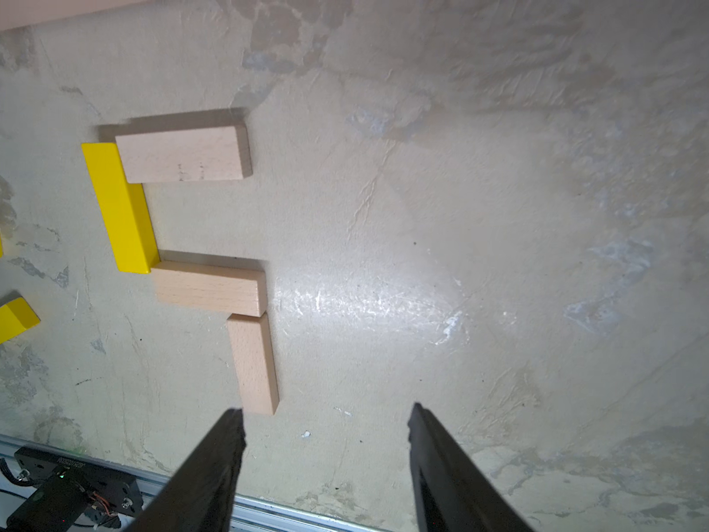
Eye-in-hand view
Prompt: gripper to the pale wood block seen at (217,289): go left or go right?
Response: For the pale wood block seen at (217,289), it's left.

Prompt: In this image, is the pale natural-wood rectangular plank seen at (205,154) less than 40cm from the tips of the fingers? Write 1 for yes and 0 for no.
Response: 1

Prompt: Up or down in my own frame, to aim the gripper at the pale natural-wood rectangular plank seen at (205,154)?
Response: In the gripper's own frame, the vertical direction toward the pale natural-wood rectangular plank seen at (205,154) is up.

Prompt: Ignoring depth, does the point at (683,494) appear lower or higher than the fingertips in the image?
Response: In the image, the point at (683,494) appears lower than the fingertips.

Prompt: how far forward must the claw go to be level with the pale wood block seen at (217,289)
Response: That'd be 13.0cm.

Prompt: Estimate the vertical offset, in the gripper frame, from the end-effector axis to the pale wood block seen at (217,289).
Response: In the gripper frame, the vertical correction needed to align with the pale wood block seen at (217,289) is 2.8cm down.

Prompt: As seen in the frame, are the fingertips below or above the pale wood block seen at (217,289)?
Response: In the frame, the fingertips are below the pale wood block seen at (217,289).

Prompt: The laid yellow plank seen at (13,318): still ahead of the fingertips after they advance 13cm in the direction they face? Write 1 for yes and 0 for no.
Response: 1

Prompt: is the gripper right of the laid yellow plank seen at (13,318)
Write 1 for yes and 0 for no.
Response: 1

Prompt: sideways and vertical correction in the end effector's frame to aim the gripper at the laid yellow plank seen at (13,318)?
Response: The sideways and vertical offset from the gripper's axis to the laid yellow plank seen at (13,318) is 31.8cm left and 9.2cm down.

